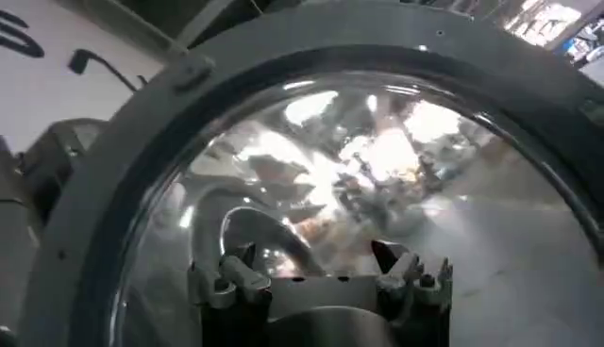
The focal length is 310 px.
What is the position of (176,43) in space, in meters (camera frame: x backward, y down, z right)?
(-3.370, -1.416, -1.339)

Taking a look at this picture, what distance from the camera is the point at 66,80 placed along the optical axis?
1.717m

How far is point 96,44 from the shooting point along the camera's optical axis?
2231mm

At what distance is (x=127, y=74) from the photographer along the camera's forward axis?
7.551 ft

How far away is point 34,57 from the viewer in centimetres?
163.6

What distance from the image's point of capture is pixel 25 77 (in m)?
1.489

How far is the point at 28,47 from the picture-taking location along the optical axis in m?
1.652

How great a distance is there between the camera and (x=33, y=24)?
181.7 cm

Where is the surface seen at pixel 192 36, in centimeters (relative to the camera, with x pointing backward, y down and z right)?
(-334.6, -148.7, -116.6)

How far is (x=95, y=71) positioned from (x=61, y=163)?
1.920 metres

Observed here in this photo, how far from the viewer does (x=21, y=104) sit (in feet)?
4.512

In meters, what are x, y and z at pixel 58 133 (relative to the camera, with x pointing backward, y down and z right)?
(-0.489, -0.064, -0.383)

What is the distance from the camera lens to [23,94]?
4.659ft
